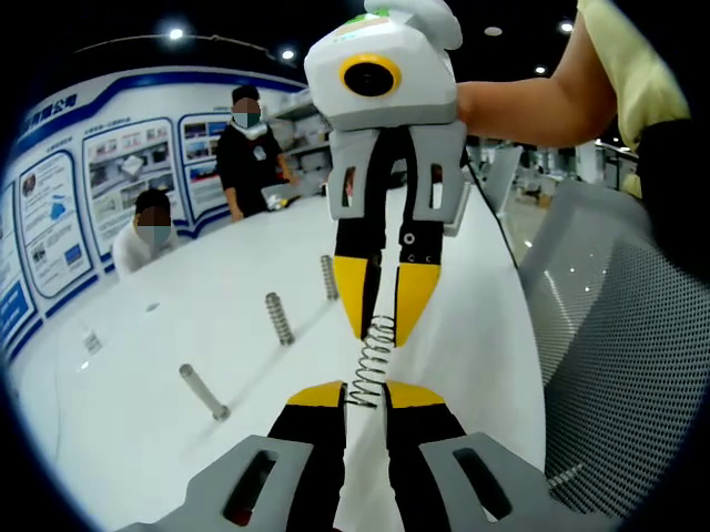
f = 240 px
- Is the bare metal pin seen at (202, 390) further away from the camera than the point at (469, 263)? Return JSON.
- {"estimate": false}
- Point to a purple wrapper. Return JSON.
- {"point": null}
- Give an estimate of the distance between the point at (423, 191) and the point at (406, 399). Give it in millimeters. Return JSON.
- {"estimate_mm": 100}
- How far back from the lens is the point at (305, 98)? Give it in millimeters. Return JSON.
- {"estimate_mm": 2151}
